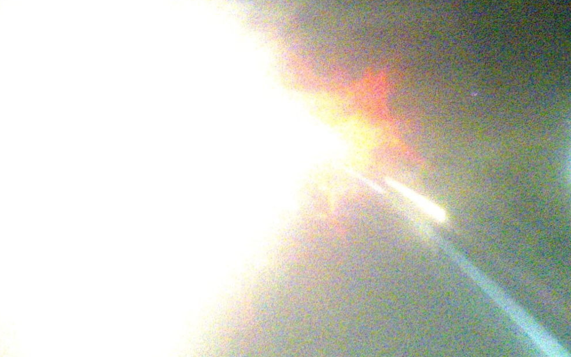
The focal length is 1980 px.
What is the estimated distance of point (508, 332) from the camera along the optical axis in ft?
47.4

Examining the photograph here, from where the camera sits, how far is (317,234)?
23.7 m

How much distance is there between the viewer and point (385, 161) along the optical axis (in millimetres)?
23598

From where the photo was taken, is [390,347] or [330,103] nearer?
[390,347]

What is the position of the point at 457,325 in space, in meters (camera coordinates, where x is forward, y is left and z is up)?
(13.05, -1.13, -0.96)

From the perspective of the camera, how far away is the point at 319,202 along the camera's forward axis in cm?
2365

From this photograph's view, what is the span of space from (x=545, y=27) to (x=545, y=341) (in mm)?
38801

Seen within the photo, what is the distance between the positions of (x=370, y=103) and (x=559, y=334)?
11332 millimetres

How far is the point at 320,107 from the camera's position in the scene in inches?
930

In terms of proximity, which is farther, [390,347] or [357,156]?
[357,156]

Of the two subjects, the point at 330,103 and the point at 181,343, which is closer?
the point at 181,343

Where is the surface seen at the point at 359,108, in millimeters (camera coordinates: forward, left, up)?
(23524, -878, 828)

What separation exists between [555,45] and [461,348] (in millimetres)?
33448

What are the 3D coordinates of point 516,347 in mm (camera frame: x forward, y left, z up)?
(12163, -1416, -1031)

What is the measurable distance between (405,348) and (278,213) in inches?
469

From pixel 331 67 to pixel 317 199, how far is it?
1559 mm

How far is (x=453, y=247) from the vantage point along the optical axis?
771 inches

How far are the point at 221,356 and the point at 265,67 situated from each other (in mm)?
12485

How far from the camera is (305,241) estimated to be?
2373cm

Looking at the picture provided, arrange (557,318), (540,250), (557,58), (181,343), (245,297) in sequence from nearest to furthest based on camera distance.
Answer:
(181,343)
(557,318)
(245,297)
(540,250)
(557,58)

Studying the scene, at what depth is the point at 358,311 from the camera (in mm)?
13791

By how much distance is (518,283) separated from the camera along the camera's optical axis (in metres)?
15.9

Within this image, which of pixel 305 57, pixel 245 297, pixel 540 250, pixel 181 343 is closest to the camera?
pixel 181 343
